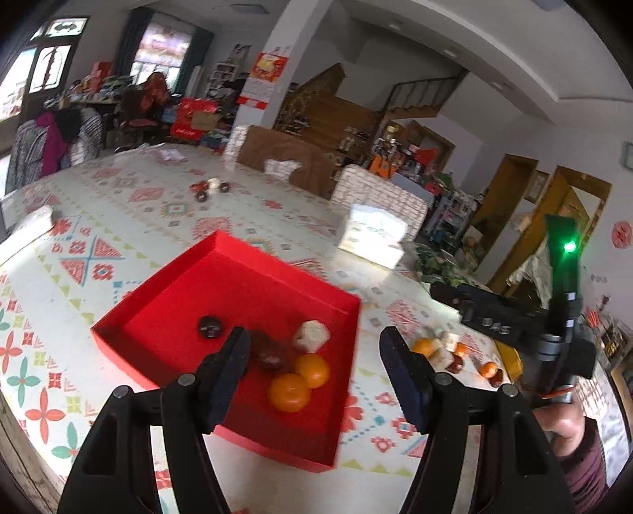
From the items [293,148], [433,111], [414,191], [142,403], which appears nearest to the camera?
[142,403]

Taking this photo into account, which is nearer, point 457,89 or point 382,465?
point 382,465

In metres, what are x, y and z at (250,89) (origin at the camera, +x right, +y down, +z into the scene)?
(-0.690, -1.866, 2.008)

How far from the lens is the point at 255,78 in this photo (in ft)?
6.344

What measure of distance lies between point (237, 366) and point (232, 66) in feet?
22.471

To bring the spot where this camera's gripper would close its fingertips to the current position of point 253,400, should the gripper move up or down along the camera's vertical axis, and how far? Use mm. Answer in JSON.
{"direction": "down", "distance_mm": 86}

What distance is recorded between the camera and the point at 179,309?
23.4 cm

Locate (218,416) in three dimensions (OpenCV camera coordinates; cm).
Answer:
(-3.3, 5.2, 6.7)

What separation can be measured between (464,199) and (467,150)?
1.379 m

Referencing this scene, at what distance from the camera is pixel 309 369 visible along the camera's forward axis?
0.695 ft

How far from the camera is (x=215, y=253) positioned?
334mm

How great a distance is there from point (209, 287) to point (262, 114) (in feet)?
8.205

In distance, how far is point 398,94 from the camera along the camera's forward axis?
3603 mm

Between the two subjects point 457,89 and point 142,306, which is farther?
point 457,89

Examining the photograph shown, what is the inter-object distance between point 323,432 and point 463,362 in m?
0.257

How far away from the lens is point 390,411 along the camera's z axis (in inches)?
9.17

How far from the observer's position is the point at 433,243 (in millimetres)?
3618

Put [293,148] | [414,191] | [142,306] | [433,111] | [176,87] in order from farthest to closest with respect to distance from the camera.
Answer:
[176,87]
[433,111]
[414,191]
[293,148]
[142,306]

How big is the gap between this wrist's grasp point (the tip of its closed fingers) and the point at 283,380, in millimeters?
91

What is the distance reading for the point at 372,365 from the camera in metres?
0.284

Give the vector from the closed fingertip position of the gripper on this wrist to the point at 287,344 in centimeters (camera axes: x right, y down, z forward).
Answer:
(-3.1, 5.2, 13.1)

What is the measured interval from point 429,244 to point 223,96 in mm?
3497

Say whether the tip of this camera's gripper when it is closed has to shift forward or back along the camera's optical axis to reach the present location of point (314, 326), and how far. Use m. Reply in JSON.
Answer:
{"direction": "forward", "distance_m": 0.134}

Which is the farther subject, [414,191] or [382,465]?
[414,191]

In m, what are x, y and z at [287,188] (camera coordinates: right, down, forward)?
(-0.085, -0.236, 0.708)

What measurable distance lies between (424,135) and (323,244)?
4595 millimetres

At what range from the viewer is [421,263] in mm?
564
